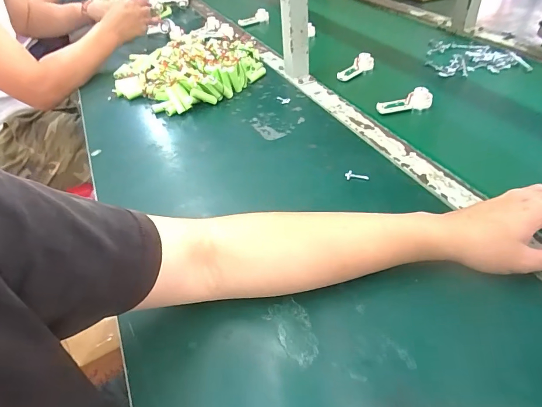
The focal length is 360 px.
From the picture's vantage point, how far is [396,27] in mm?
1011

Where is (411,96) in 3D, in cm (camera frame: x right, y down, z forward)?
(24.2, -18.5, 63.0)

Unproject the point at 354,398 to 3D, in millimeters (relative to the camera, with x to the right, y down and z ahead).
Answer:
(69, 162, 297)

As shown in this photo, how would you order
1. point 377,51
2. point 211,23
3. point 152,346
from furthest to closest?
point 211,23, point 377,51, point 152,346

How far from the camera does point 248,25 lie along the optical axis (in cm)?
105.2

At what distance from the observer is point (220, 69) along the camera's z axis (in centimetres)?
69.7

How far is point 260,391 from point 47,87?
0.768 metres

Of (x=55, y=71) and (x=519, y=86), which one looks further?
(x=55, y=71)

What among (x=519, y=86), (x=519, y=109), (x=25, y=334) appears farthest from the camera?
(x=519, y=86)

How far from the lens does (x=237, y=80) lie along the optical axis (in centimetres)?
70.7

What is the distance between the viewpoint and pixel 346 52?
3.064 feet

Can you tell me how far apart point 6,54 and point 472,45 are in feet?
3.232

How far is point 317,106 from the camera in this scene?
2.127 feet

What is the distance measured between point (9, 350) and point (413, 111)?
0.630 meters

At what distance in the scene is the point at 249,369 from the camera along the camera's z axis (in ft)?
1.060

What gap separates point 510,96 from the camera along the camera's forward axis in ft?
2.114

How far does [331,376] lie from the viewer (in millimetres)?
310

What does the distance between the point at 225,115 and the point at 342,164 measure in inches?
10.04

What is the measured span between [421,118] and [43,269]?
1.985 ft

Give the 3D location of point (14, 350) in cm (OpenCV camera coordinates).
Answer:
(-16.0, 9.1, 22.2)

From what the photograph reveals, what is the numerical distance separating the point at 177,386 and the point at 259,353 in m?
0.078

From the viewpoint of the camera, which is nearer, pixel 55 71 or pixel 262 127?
pixel 262 127

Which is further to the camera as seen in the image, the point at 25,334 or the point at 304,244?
the point at 304,244
